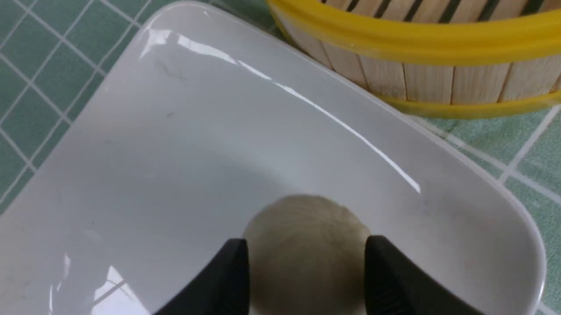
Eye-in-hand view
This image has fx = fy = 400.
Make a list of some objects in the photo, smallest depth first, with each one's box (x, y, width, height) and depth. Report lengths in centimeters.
- yellow wooden basket: [268, 0, 293, 119]; 13.1 cm
- white plastic tray: [0, 2, 545, 313]; 22.2 cm

